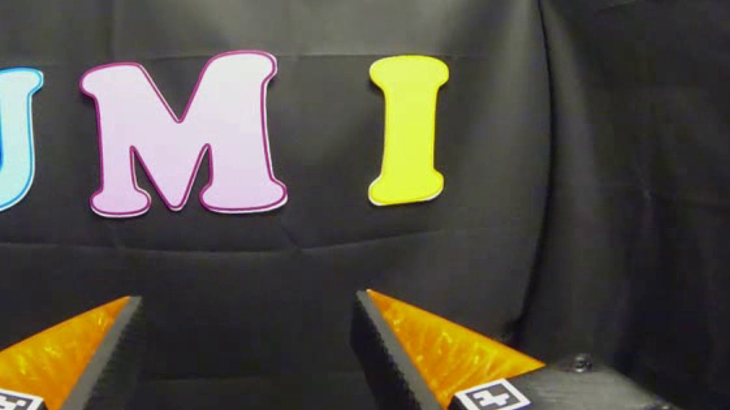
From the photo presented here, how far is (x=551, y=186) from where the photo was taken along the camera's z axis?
895 mm

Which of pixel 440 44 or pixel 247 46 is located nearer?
pixel 247 46

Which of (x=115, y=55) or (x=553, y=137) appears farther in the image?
(x=553, y=137)

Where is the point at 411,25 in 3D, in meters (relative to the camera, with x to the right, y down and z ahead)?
(0.108, -0.388, 0.760)

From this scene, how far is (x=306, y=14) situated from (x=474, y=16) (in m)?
0.364

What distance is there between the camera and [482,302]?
900 mm

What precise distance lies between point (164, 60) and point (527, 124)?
736 mm

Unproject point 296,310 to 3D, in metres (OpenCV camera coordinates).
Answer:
(-0.118, 0.230, 0.778)

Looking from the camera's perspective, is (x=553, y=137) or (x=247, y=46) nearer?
(x=247, y=46)

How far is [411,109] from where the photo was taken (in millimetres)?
781

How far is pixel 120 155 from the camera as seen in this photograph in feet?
2.089

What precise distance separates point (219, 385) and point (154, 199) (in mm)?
454

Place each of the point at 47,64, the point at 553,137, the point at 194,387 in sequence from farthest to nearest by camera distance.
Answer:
the point at 553,137
the point at 194,387
the point at 47,64

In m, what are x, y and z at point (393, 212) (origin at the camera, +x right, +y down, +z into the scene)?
(0.055, 0.018, 0.804)

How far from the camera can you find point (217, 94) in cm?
67.0

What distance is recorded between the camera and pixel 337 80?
0.730 meters

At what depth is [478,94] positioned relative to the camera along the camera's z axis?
2.702ft

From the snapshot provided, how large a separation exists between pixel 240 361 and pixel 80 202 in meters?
0.461

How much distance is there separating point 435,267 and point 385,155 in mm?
278

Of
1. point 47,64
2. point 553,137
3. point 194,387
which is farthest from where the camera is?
point 553,137

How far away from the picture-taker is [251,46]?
674 millimetres

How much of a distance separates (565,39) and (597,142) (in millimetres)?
261

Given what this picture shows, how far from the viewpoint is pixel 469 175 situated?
2.758ft
